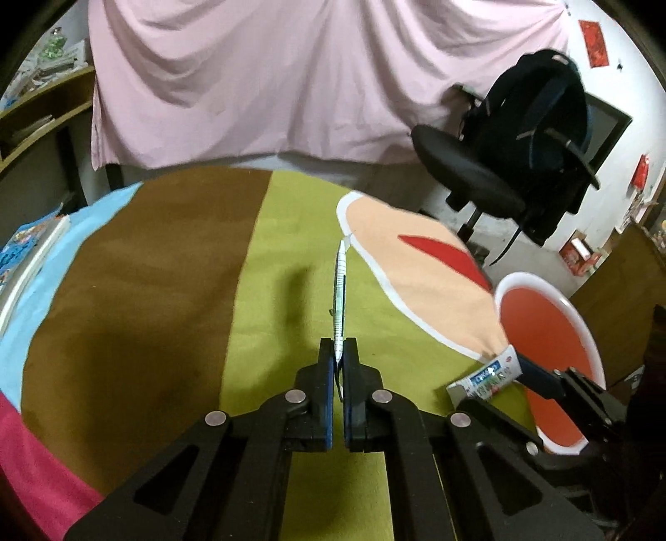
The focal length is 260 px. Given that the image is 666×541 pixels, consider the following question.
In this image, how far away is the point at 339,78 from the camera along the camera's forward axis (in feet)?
2.140

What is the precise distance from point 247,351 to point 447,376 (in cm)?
11.4

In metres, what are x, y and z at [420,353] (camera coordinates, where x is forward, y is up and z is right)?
(0.142, -0.043, 0.051)

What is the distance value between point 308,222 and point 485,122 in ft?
2.375

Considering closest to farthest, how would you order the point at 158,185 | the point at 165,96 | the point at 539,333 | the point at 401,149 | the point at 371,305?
the point at 371,305
the point at 158,185
the point at 539,333
the point at 165,96
the point at 401,149

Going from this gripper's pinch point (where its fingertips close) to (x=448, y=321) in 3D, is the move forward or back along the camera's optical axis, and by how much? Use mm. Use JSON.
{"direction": "forward", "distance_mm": 33}

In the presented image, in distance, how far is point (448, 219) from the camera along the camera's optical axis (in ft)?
3.968

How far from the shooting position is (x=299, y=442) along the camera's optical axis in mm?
63

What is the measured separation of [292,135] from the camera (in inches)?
31.66

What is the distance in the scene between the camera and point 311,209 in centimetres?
19.4

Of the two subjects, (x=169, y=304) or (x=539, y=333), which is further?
(x=539, y=333)

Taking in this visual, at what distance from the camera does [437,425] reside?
64 millimetres

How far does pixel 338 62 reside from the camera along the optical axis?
60.7 centimetres

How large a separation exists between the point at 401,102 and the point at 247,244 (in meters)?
0.884

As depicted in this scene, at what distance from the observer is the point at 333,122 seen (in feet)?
2.554

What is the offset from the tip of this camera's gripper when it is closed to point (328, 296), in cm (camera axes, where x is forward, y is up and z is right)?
(2.5, 2.5, -0.4)

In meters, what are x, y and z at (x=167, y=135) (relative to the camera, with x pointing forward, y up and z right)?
(0.645, 0.507, -0.583)

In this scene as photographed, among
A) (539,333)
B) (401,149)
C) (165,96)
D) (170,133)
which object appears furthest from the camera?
(401,149)

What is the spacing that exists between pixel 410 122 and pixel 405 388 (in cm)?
96.2

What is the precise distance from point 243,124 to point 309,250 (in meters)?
0.818

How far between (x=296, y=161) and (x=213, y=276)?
892 millimetres

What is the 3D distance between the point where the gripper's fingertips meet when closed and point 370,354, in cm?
2.2

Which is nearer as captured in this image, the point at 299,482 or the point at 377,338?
the point at 299,482

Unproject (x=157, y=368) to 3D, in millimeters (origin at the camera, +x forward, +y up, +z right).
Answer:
(99, -44, -88)

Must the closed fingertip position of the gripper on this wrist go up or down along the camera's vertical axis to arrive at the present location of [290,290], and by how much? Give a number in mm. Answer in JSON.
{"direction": "up", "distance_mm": 29}

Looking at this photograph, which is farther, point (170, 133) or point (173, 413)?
point (170, 133)

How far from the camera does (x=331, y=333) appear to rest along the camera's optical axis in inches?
5.59
